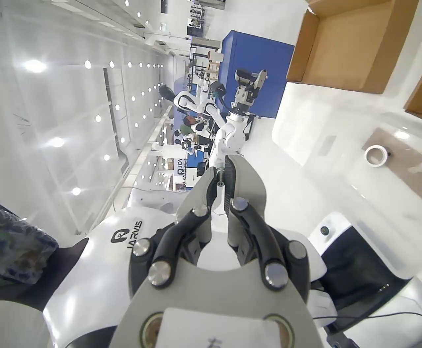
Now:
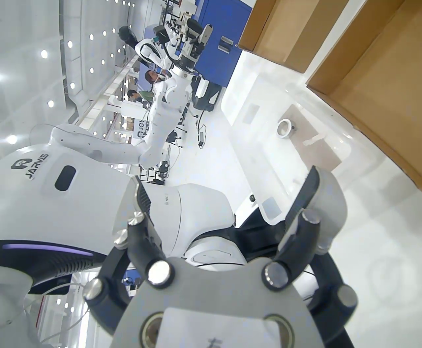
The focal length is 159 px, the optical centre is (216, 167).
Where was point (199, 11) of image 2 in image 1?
[228, 57]
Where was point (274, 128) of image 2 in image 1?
[358, 157]
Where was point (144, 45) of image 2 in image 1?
[181, 97]
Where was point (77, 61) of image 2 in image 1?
[124, 119]
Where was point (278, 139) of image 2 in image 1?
[370, 168]
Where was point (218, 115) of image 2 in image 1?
[256, 144]
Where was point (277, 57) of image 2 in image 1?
[338, 82]
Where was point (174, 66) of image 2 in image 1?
[231, 113]
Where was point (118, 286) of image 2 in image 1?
on the gripper
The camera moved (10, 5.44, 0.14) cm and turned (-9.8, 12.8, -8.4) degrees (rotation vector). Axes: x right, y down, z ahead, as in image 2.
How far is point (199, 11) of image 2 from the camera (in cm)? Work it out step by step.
In image 1: (228, 57)
Lens distortion: too large to triangulate
Estimated depth ≈ 115.5 cm
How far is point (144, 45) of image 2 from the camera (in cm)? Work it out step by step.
In image 1: (181, 97)
Lens distortion: too large to triangulate
Estimated depth ≈ 171.0 cm
